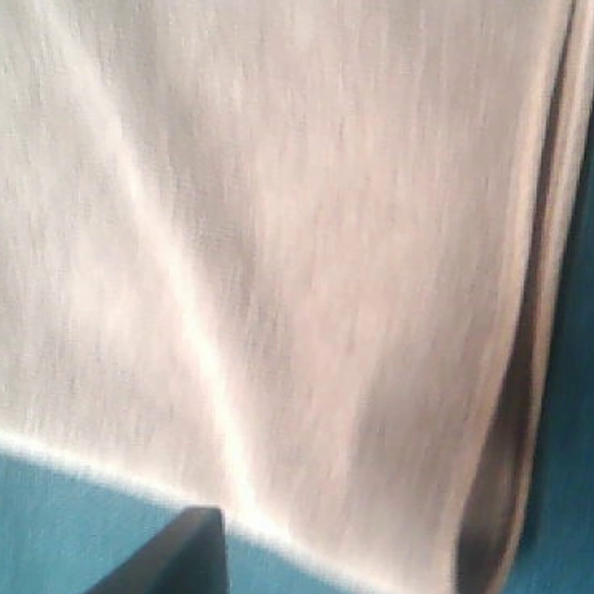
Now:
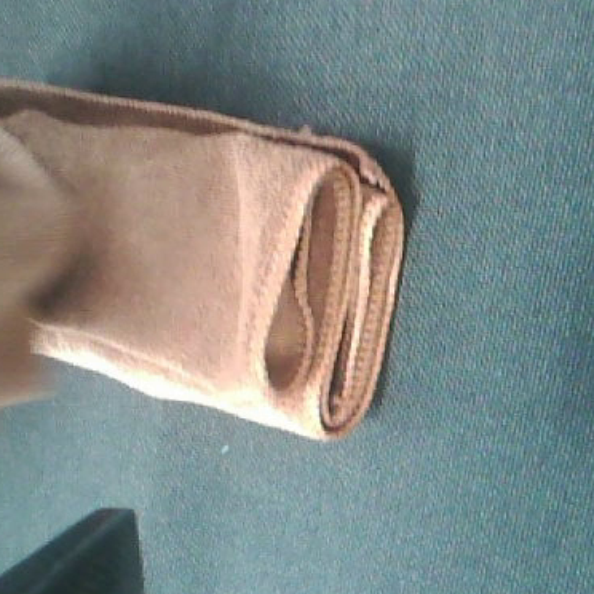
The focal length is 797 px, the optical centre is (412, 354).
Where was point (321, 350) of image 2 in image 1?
moved
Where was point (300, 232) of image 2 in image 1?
moved
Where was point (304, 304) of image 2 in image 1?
moved
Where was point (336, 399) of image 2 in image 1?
moved
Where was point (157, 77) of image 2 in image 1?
out of view
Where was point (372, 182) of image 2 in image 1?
moved
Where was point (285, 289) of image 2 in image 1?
moved
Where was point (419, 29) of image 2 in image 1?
out of view
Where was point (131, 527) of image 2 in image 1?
on the gripper
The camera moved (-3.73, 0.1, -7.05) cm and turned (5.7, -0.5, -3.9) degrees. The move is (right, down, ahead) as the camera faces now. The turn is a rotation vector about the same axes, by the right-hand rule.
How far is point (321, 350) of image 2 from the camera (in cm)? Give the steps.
Same point in image 1: it moved, so can't triangulate
Depth ≈ 21.5 cm
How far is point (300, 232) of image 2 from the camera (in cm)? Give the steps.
Same point in image 1: it moved, so can't triangulate
Depth ≈ 20.8 cm
